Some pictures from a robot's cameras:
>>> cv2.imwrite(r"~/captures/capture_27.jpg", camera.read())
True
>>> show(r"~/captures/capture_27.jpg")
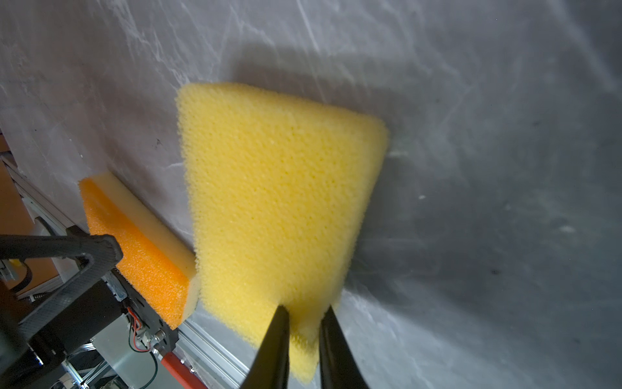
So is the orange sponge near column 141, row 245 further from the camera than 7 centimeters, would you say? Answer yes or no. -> Yes
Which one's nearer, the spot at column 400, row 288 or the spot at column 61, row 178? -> The spot at column 400, row 288
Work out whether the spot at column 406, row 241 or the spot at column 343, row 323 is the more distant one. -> The spot at column 343, row 323
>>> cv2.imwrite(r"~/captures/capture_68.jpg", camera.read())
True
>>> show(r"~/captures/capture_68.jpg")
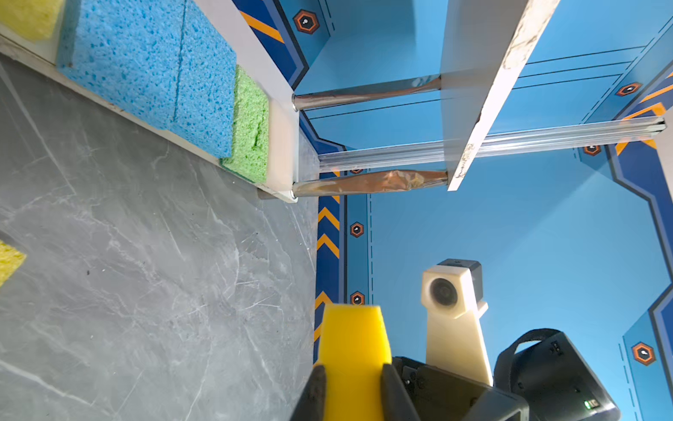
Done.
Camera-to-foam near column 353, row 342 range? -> About 10.3 centimeters
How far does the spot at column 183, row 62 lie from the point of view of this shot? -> About 26.8 centimeters
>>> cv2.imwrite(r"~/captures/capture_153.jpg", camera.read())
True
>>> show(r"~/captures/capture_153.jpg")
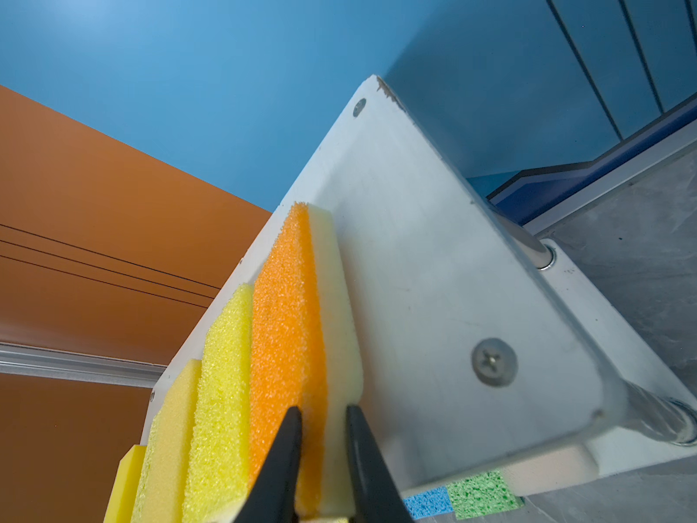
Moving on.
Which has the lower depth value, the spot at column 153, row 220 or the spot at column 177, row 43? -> The spot at column 177, row 43
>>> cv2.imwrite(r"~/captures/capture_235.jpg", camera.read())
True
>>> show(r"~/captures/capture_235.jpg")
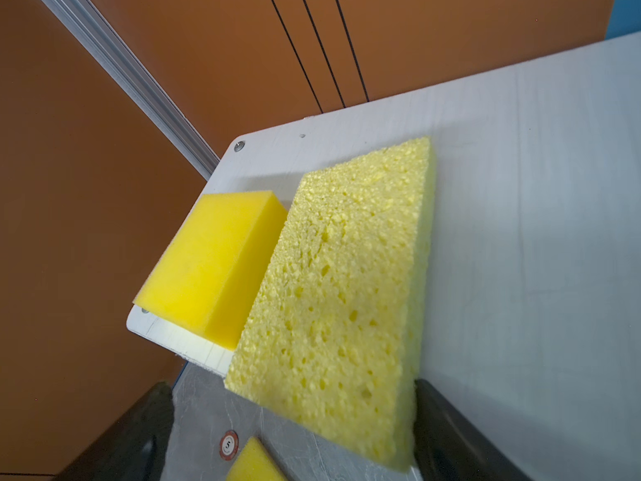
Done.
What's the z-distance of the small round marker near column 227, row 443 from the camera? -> About 47.4 centimeters
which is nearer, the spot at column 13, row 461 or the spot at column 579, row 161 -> The spot at column 579, row 161
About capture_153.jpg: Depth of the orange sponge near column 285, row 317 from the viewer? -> About 12.2 centimeters
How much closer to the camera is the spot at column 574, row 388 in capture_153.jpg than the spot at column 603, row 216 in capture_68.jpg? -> 64.1 centimeters
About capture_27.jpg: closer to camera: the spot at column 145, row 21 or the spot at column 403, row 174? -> The spot at column 403, row 174
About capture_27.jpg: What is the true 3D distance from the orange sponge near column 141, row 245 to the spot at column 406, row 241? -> About 17.0 centimeters
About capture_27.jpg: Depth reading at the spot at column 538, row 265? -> About 6.5 centimeters
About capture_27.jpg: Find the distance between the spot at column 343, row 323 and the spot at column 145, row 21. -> About 17.2 centimeters
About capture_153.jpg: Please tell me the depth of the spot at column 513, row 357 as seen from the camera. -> About 8.2 centimeters
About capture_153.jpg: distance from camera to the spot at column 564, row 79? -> About 30.8 centimeters
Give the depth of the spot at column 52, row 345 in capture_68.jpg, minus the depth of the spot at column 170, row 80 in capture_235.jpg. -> -24.5 centimeters
